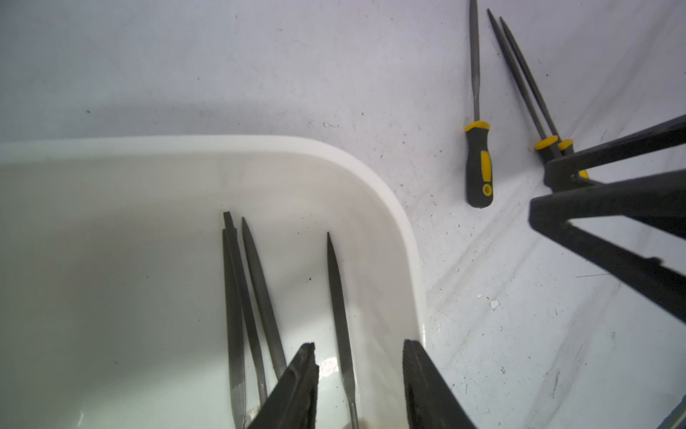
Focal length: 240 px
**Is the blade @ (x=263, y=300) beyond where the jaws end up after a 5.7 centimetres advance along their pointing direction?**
nope

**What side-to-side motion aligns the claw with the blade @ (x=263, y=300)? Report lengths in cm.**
left 5.0 centimetres

